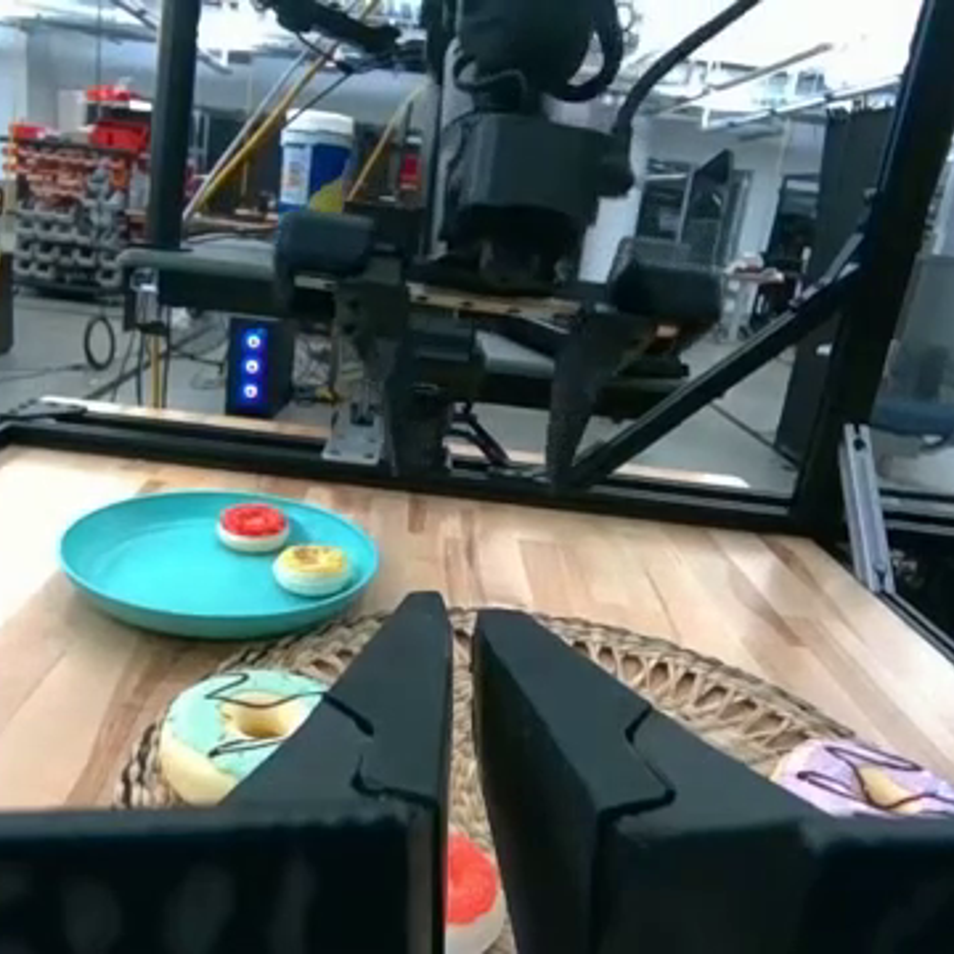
> How far left or right should I steer the arm to line up with the teal plate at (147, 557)? Round it.
left: 6 in
> How far ahead along the tool axis is the teal plate from the TCP? Round it.
~13 in
